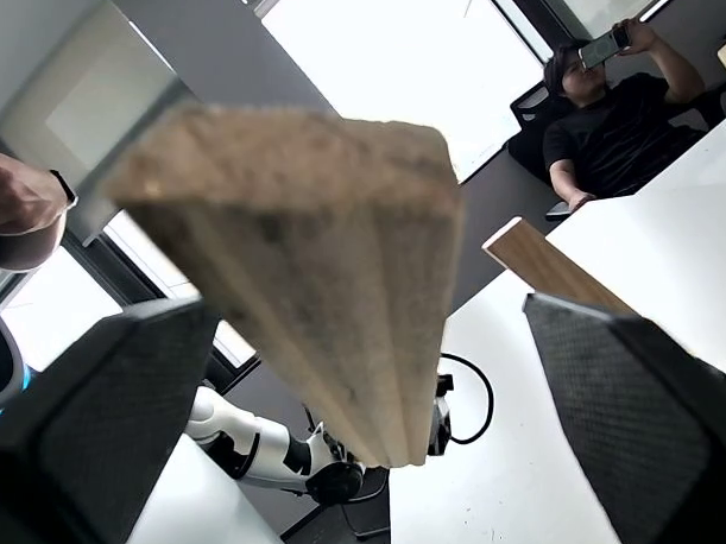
**Question:** Which object lies further away from the lens, the spot at pixel x=624, y=137 or the spot at pixel x=310, y=288?
(A) the spot at pixel x=624, y=137 (B) the spot at pixel x=310, y=288
**Answer:** A

**Question:** distance from camera to the spot at pixel x=323, y=276?
(A) 7.2cm (B) 4.0cm
**Answer:** A

**Question:** Guess how far the spot at pixel x=320, y=267 is from the lens.
(A) 18.1cm (B) 4.4cm (C) 7.0cm (D) 11.3cm
**Answer:** C

